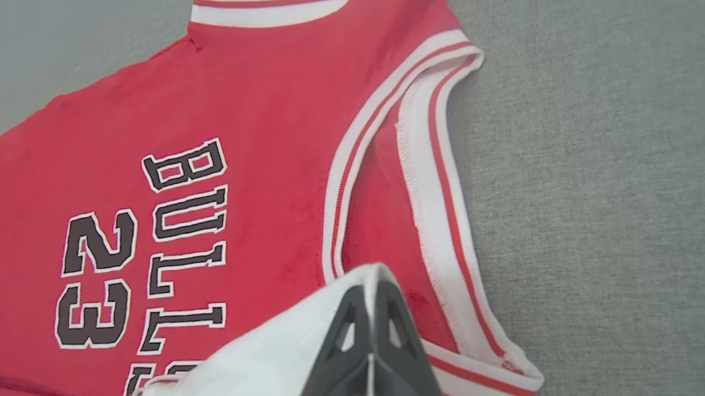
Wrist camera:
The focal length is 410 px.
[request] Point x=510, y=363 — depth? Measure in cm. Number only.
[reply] 13.6
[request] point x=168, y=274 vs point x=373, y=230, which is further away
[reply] point x=168, y=274
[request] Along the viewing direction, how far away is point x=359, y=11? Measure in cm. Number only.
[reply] 21.1
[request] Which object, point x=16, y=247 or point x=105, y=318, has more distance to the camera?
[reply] point x=16, y=247
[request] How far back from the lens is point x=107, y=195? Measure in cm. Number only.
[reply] 26.5
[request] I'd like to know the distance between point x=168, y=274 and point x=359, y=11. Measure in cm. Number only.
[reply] 16.8
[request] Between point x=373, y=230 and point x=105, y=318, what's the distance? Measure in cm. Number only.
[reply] 17.1
